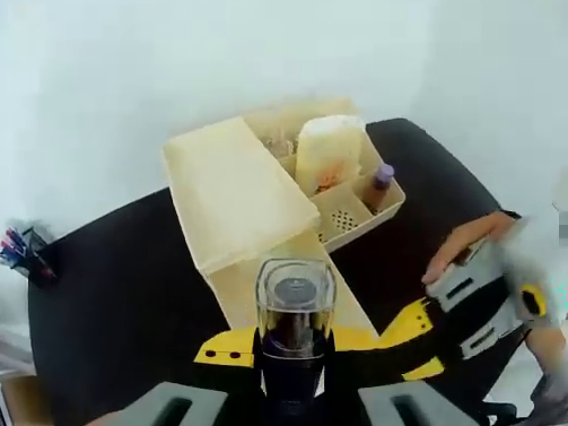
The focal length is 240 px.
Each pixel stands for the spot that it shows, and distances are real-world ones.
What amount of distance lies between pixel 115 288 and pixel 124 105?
0.257 m

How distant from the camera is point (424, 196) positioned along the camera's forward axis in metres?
0.378

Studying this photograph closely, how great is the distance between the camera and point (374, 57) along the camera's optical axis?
0.406 m

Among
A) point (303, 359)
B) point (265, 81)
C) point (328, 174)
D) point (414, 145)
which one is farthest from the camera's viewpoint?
point (414, 145)

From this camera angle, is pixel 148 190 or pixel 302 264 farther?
pixel 148 190

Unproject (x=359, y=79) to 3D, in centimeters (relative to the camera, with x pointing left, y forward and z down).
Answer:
(-16.3, 44.4, -29.1)

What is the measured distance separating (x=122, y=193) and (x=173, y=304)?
238mm

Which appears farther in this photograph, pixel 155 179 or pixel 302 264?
pixel 155 179

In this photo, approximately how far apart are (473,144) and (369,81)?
1.045 feet

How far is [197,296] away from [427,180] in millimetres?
442

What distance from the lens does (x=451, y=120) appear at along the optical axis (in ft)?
1.599

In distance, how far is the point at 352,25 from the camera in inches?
12.86

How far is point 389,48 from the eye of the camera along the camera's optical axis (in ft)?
1.299

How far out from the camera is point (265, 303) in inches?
3.40

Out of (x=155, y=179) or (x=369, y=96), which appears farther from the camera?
(x=369, y=96)

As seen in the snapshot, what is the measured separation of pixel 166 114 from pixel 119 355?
34.2cm

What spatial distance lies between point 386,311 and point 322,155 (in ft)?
0.679

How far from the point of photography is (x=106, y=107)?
0.797 ft

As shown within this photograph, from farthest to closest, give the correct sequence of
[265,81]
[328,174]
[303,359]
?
[265,81] > [328,174] > [303,359]

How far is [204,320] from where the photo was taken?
0.810 ft

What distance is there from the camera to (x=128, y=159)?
32.3 cm

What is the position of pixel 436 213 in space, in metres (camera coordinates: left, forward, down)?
(-0.265, 0.355, -0.002)

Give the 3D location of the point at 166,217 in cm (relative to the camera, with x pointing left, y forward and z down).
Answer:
(17.9, 33.3, 0.6)
